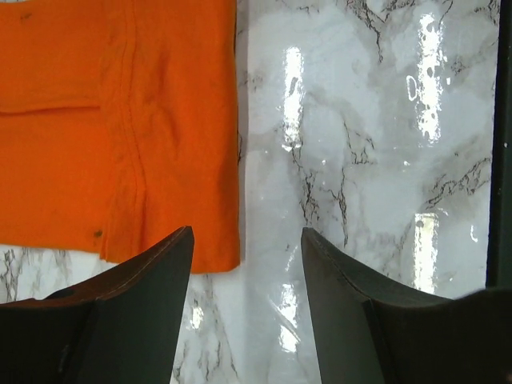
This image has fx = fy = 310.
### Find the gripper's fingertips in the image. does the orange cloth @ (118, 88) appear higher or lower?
Higher.

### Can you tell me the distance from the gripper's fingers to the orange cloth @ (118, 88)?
Roughly 14.3 cm.

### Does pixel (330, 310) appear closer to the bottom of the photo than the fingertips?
Yes.

